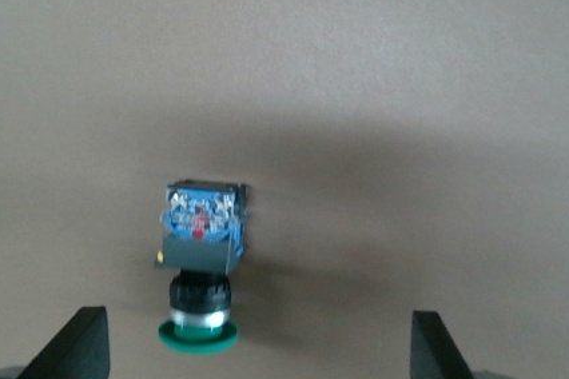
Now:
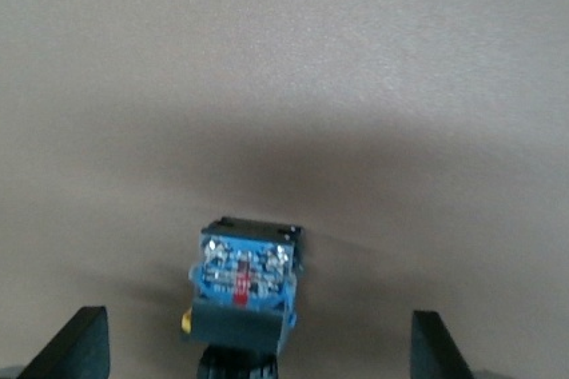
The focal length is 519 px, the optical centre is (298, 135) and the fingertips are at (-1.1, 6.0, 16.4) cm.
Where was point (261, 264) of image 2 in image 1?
[211, 209]
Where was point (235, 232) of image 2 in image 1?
[193, 186]
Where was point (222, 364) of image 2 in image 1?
[186, 283]
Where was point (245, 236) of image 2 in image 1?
[200, 189]
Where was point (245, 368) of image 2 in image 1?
[203, 285]
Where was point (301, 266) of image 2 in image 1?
[245, 212]
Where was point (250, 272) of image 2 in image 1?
[204, 215]
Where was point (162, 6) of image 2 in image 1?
[157, 9]
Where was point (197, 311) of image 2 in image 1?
[166, 246]
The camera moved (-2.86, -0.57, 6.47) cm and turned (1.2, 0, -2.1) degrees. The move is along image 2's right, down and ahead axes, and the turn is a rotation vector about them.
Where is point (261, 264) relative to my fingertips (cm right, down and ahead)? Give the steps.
Match in image 1: (211, 209)
Lens distortion: small
Corrected for the turn = (211, 209) rotated by (-1.2, 0, 2.1) degrees = (208, 217)
Parallax in x = 208 − 261 = -53 px
Pixels from centre = 208 − 298 = -90 px
Depth = (focal length × move right − pixels from centre × move ahead) ÷ parallax = (519 × (-2.86) − (-90) × 6.47) ÷ (-53) = (-1484.34 − (-582.3)) ÷ (-53) = -902.04 ÷ (-53) = 17.0 cm
Right of the camera = (x − centre x) × depth ÷ focal length = (261 − 298) × 17.0 ÷ 519 = -1.2 cm
Down from the camera = (y − centre y) × depth ÷ focal length = (264 − 135) × 17.0 ÷ 519 = 4.2 cm
From the fingertips = (right, down, depth) − fingertips = (-1.2, 4.2, 17.0) − (-1.1, 6.0, 16.4) = (-0.1, -1.8, 0.6) cm
Is that point where the fingertips would close? maybe
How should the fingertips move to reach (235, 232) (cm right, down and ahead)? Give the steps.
Match in image 1: (193, 186)
Lens distortion: small
Corrected for the turn = (193, 186) rotated by (-1.2, 0, 2.1) degrees = (191, 193)
Parallax in x = 191 − 235 = -44 px
Pixels from centre = 191 − 298 = -107 px
Depth = (focal length × move right − pixels from centre × move ahead) ÷ parallax = (519 × (-2.86) − (-107) × 6.47) ÷ (-44) = (-1484.34 − (-692.29)) ÷ (-44) = -792.05 ÷ (-44) = 18.0 cm
Right of the camera = (x − centre x) × depth ÷ focal length = (235 − 298) × 18.0 ÷ 519 = -2.2 cm
Down from the camera = (y − centre y) × depth ÷ focal length = (232 − 135) × 18.0 ÷ 519 = 3.4 cm
From the fingertips = (right, down, depth) − fingertips = (-2.2, 3.4, 18.0) − (-1.1, 6.0, 16.4) = (-1.1, -2.6, 1.6) cm
Is that point where the fingertips would close? no
